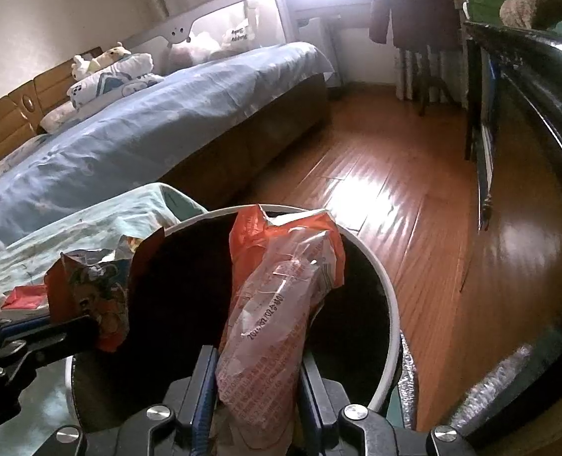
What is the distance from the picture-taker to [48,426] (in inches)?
5.43

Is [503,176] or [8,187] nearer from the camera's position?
[503,176]

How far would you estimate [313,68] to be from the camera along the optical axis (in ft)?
4.79

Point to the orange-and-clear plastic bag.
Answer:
(276, 323)

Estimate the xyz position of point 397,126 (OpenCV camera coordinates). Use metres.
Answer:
(0.676, -0.602, 1.628)

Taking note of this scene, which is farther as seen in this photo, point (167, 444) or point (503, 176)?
point (503, 176)

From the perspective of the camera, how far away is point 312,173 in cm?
133.9

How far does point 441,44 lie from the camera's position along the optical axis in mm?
1436

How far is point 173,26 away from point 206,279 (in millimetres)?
2366

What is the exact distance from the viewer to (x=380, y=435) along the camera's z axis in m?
0.06

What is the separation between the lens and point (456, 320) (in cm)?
62.4

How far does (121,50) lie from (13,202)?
61.44 inches

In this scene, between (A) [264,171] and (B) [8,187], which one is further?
(A) [264,171]

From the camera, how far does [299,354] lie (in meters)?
0.10

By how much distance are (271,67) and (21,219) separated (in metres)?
1.10

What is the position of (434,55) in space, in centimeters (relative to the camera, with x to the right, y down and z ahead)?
(106.3, -122.1, 167.8)

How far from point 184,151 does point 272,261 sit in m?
0.87

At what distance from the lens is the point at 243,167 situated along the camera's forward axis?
3.936 ft
